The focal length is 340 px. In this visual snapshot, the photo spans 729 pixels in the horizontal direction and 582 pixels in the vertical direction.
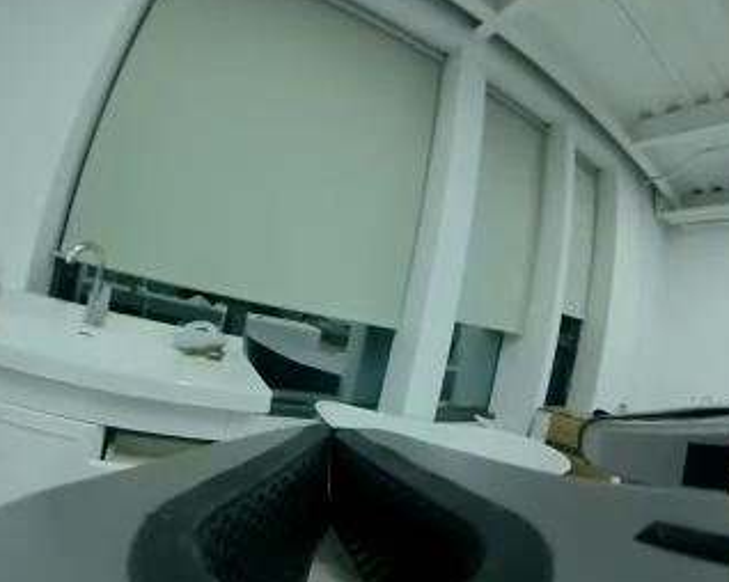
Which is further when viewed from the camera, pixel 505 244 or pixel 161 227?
pixel 505 244

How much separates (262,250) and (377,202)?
606mm

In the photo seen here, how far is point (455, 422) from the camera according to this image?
2.110 meters

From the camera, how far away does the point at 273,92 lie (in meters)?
1.336

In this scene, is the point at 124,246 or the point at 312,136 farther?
the point at 312,136

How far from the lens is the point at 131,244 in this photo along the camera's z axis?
112.3 centimetres

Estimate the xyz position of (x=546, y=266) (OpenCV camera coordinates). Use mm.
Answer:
(1222, -146, 2208)

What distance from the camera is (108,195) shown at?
1062mm

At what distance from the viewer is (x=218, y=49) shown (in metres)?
1.196

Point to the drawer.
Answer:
(157,445)

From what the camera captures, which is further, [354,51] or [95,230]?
[354,51]

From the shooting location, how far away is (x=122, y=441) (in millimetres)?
671

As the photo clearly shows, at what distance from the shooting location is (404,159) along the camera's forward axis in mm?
1693

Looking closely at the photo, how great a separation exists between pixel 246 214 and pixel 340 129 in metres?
0.608

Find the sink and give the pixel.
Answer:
[49,344]

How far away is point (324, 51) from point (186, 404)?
5.293 feet

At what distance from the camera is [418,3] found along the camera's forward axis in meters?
1.474

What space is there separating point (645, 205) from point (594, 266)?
1061mm

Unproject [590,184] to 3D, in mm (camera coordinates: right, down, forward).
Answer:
(1988, -888, 2695)
